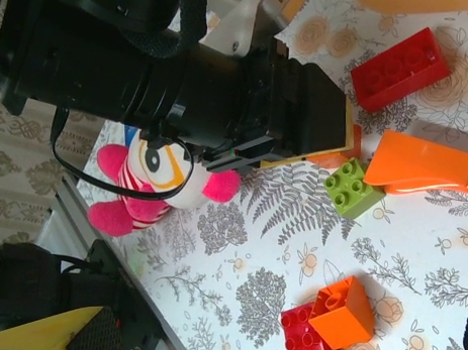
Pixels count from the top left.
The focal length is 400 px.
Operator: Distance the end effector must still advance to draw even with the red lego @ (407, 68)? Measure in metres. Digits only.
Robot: 0.211
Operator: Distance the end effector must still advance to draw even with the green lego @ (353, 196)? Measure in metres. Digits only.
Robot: 0.174
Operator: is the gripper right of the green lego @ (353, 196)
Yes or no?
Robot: No
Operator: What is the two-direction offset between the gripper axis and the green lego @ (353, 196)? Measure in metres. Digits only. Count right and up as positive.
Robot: [+0.046, -0.060]
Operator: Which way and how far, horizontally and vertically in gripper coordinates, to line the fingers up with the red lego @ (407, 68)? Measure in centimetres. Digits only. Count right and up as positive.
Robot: [+8.4, +2.2]
